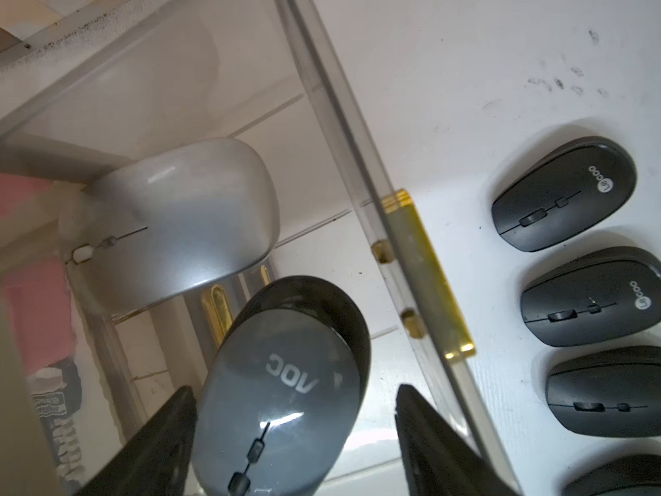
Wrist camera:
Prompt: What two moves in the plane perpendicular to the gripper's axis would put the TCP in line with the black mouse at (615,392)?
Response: right: 9.7 in / down: 4.0 in

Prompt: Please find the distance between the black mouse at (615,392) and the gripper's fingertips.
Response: ~11.0 in

